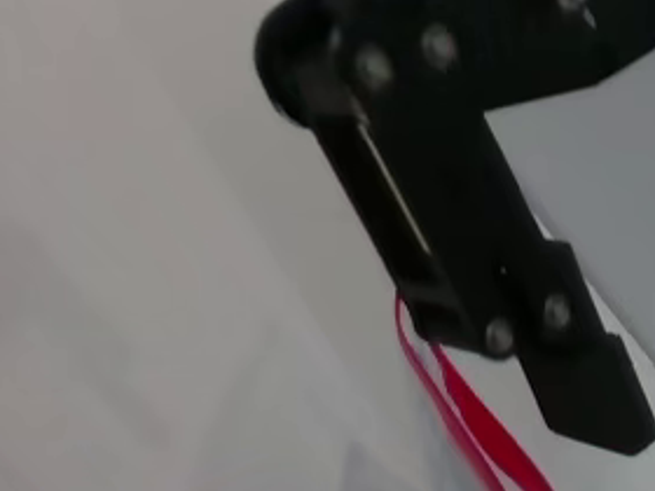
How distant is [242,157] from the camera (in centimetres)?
55.5

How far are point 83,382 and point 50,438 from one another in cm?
2.6

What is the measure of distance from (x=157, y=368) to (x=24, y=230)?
6.8cm

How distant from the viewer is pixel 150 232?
1.653 feet

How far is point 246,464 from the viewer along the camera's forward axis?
0.441 meters

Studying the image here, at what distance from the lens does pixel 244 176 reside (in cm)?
54.7

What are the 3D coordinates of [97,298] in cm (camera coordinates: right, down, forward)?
(-7.5, 1.7, 47.1)

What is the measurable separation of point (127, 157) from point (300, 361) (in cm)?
10.6

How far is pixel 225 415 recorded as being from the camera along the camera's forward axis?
45.3 cm

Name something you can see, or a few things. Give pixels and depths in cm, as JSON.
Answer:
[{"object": "zipper", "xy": [513, 489], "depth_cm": 47.5}]

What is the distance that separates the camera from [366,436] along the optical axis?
18.47 inches

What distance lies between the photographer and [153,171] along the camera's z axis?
1.737ft

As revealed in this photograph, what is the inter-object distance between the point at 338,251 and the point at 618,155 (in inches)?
5.36

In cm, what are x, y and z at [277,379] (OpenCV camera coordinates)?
(-1.7, 4.5, 47.3)

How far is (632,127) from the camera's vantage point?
582 mm
